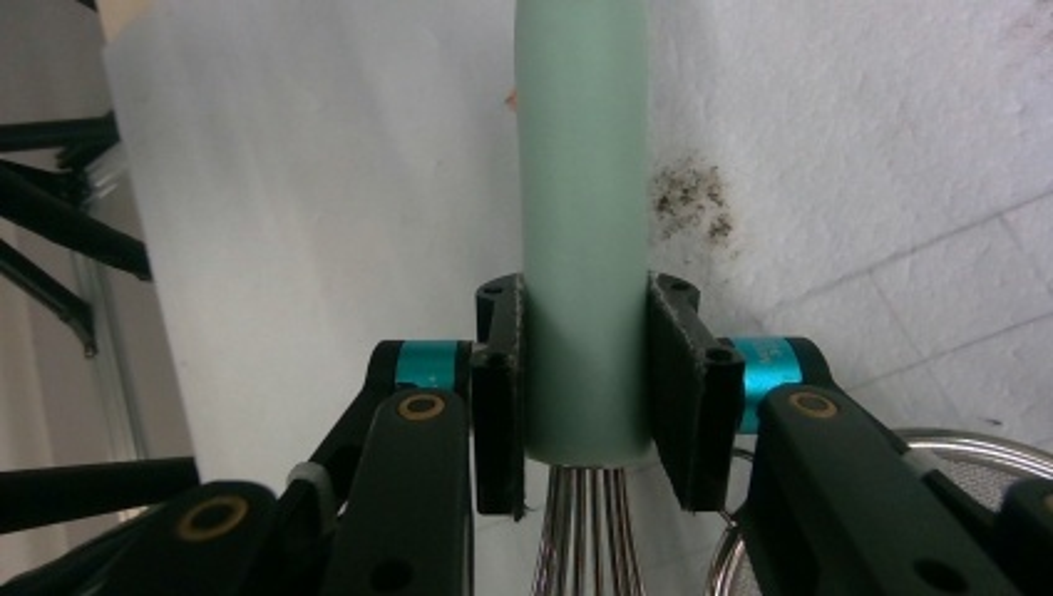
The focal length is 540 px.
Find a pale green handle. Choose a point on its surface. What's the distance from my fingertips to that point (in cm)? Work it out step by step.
Where the fingertips would meet: at (569, 328), depth: about 11.2 cm
Pale green handle: at (579, 36), depth: about 8.5 cm
Ahead = object depth - fingertip depth = 8.5 - 11.2 = -2.7 cm
Right of the fingertips: about 0.0 cm
Down from the fingertips: about -4.8 cm
Distance = sqrt(ahead^2 + right^2 + down^2) = sqrt((-2.7)^2 + 0.0^2 + (-4.8)^2) = 5.5 cm
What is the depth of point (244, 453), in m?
0.166
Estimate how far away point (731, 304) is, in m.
0.118
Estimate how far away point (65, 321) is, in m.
1.240
